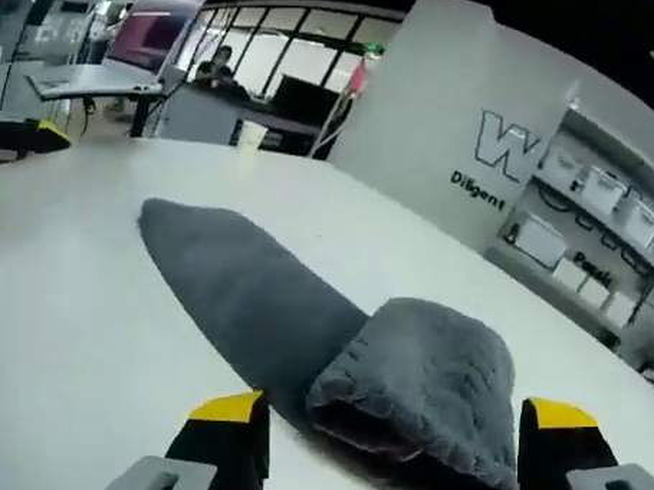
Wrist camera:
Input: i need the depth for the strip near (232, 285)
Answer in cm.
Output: 28.4 cm
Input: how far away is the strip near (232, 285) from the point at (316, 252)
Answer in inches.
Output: 7.3 in
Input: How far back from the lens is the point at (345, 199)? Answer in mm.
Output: 789 mm
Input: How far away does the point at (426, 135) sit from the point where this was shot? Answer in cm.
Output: 252.0 cm
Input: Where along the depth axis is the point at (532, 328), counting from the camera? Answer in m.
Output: 0.532 m
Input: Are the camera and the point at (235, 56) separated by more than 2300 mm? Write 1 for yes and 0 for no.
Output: 1
